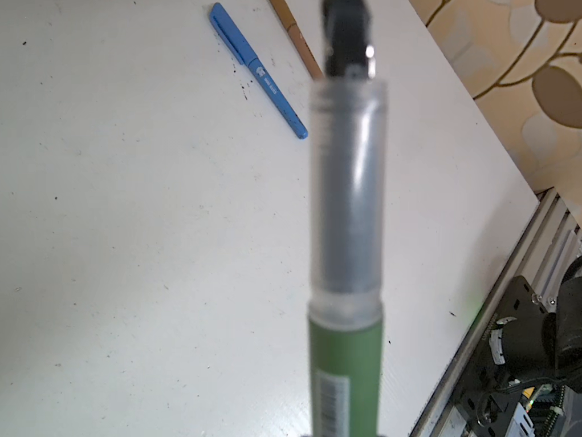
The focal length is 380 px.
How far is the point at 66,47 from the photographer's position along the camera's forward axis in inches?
12.34

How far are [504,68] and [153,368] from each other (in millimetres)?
600

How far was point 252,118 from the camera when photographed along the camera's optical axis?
363 millimetres

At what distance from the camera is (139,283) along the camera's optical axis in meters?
0.276

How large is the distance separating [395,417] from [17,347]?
0.276m

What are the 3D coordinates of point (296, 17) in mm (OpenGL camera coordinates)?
(9, 204, -434)

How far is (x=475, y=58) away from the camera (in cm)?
58.4

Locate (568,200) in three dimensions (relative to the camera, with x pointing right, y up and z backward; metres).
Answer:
(0.456, 0.028, -0.572)

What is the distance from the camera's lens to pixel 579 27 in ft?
1.558

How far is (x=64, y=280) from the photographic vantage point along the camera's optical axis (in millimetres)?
259

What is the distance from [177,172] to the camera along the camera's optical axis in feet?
1.033

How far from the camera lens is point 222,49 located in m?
0.376

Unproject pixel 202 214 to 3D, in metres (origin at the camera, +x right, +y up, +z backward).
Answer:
(-0.066, 0.002, -0.311)

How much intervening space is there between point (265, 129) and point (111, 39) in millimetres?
133

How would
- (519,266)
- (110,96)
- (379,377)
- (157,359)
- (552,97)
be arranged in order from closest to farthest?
1. (379,377)
2. (157,359)
3. (110,96)
4. (519,266)
5. (552,97)

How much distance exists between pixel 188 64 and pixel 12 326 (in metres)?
0.226

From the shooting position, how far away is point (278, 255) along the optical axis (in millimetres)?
326

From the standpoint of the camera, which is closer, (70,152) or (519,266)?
(70,152)

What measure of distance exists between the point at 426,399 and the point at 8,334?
0.319 m

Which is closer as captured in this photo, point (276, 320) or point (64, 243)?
point (64, 243)

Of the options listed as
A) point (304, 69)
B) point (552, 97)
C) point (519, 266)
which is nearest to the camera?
point (304, 69)

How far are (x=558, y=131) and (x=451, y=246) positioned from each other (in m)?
0.299

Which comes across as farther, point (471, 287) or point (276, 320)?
point (471, 287)
